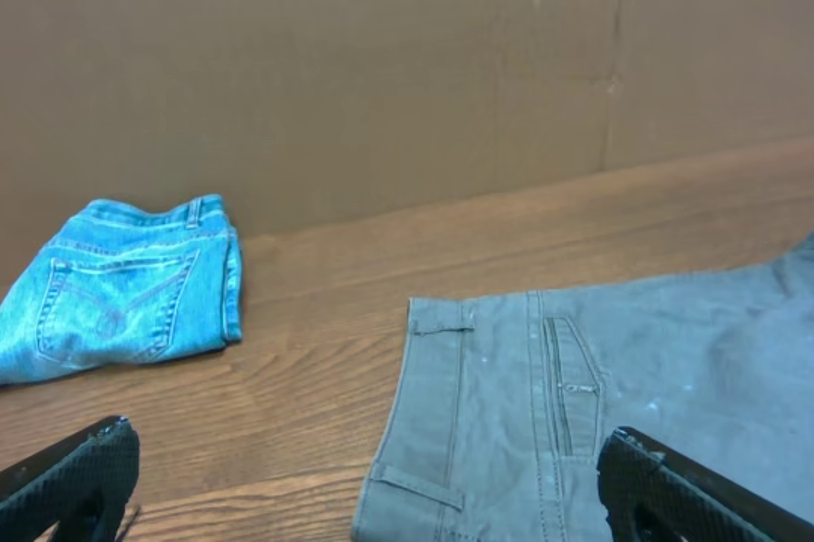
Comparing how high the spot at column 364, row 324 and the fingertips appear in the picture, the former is higher.
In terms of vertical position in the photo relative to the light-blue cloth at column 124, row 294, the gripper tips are further down.
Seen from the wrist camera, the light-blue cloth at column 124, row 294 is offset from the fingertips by 23.1 cm left.
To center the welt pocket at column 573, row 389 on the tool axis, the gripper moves 13.4 cm right and 14.1 cm down.
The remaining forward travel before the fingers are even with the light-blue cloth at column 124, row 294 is 32.5 cm.
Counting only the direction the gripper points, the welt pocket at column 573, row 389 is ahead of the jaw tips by 18.7 cm.
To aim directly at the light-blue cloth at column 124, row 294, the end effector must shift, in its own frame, down.
